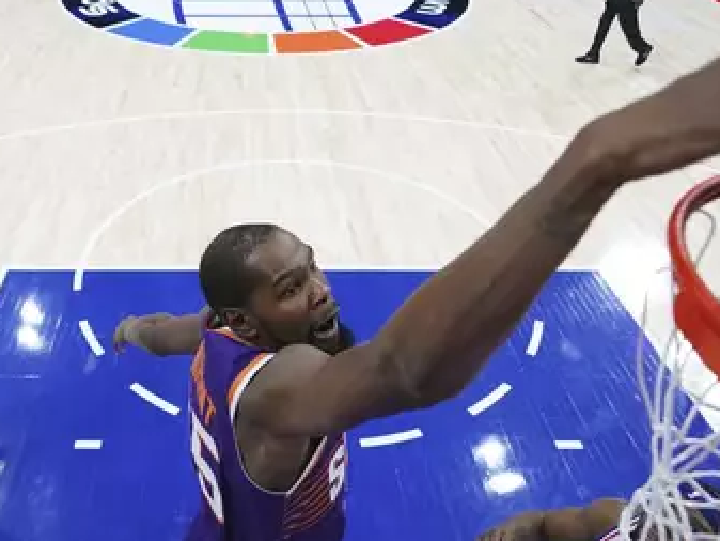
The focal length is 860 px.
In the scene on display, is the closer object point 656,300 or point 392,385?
point 392,385

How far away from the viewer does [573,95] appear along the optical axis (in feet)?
27.7

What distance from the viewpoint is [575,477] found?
403 centimetres

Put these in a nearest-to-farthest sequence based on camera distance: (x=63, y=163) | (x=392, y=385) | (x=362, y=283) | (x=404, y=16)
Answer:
(x=392, y=385)
(x=362, y=283)
(x=63, y=163)
(x=404, y=16)

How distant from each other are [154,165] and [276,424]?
18.5 feet

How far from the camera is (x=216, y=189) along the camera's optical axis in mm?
6464

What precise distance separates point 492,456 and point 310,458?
2.43 meters

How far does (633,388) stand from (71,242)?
12.1 ft

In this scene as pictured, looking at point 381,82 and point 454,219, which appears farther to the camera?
point 381,82

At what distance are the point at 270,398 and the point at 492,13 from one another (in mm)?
10041

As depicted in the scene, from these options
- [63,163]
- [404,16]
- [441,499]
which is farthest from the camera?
[404,16]

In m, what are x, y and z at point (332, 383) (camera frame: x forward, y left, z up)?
(1.26, 0.04, -0.17)

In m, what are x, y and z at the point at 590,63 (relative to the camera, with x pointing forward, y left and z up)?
(9.26, -2.42, 2.18)

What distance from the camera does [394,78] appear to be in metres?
8.70

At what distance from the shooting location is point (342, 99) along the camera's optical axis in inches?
320

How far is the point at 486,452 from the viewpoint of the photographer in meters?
4.17

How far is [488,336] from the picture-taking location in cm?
105

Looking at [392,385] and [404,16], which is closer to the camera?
[392,385]

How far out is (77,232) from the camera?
587 cm

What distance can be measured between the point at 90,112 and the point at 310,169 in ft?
7.64

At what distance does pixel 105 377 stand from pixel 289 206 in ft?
7.19

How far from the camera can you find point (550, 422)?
14.3 ft

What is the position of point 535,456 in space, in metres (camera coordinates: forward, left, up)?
(4.15, -0.84, -0.90)
